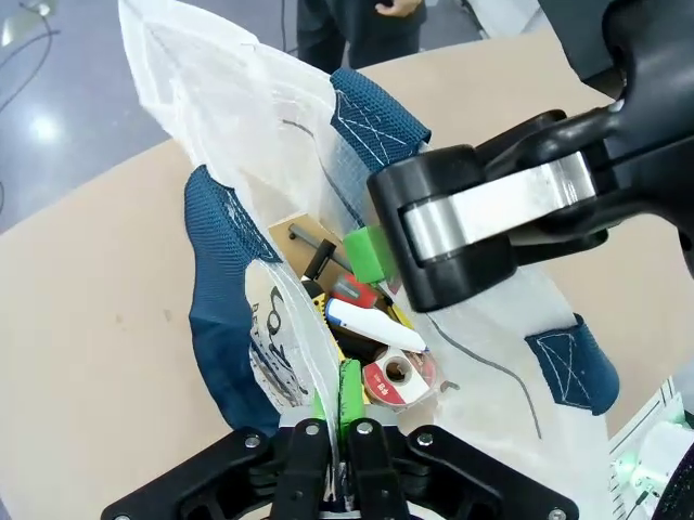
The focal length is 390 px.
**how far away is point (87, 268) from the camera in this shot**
~0.377 meters

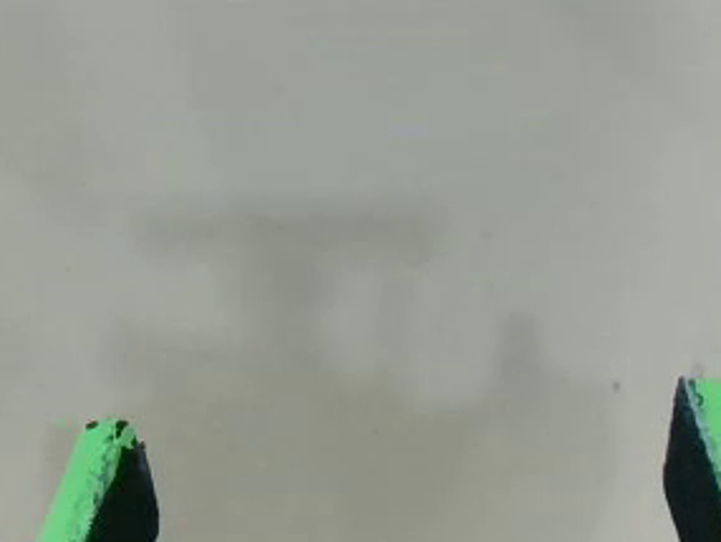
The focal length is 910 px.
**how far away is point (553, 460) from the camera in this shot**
~0.256 meters

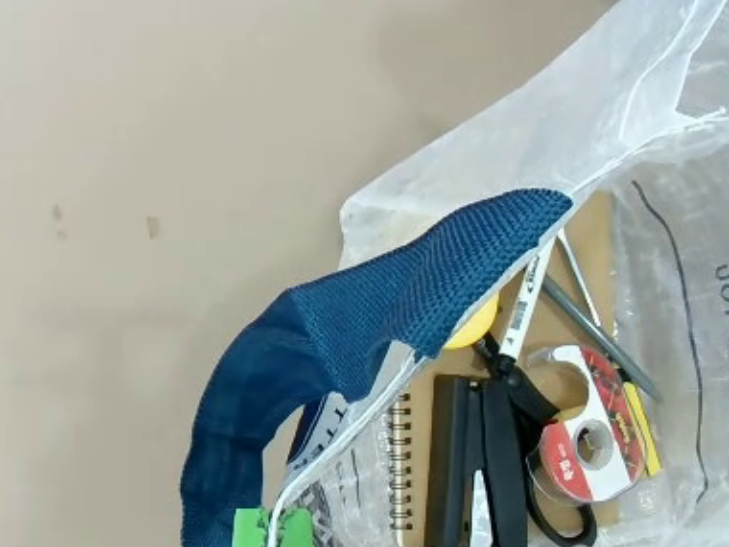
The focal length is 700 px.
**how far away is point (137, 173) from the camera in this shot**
~0.392 meters

